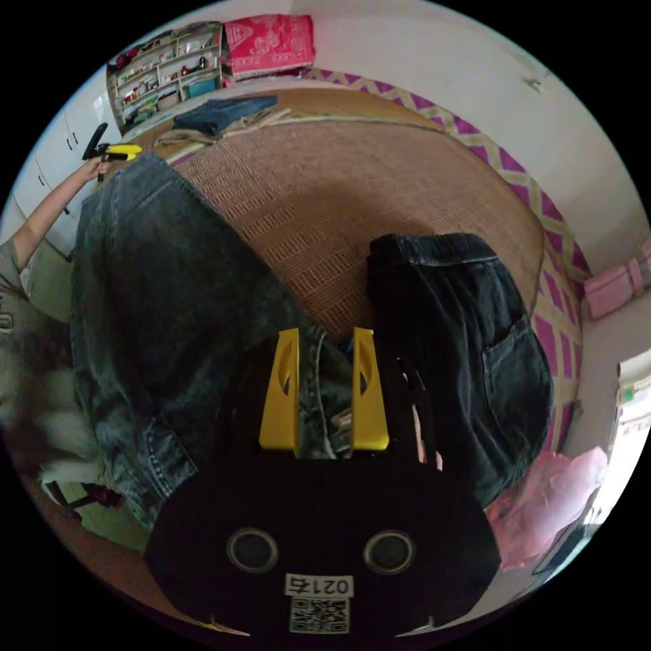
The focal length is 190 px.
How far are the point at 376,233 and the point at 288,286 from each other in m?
0.175

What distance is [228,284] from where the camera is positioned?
0.222 m

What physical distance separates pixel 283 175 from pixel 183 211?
201 mm

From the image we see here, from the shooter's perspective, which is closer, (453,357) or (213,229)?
(453,357)

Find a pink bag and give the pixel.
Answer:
(549, 495)

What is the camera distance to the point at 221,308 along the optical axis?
8.35 inches

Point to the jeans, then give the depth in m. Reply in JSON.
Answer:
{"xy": [155, 291], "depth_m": 0.205}

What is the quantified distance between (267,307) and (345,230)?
0.176 m

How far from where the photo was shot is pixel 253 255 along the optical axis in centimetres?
23.8

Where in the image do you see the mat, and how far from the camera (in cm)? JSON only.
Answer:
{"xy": [353, 183], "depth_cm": 32.4}

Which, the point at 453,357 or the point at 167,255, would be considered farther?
the point at 167,255

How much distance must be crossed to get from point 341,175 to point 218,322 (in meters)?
0.370

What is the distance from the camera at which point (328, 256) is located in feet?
0.853

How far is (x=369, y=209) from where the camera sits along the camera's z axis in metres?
0.306

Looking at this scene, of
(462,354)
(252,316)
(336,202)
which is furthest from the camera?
(336,202)

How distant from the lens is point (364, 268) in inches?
10.40

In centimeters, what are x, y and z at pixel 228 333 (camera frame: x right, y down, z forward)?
(-11.3, 0.4, 20.5)

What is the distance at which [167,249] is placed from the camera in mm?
224

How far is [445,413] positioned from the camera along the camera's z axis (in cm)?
14.4

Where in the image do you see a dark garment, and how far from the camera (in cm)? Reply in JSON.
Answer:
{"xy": [461, 340], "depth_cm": 15.5}

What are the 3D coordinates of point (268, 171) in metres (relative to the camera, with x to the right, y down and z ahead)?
(-0.119, -0.320, 0.301)
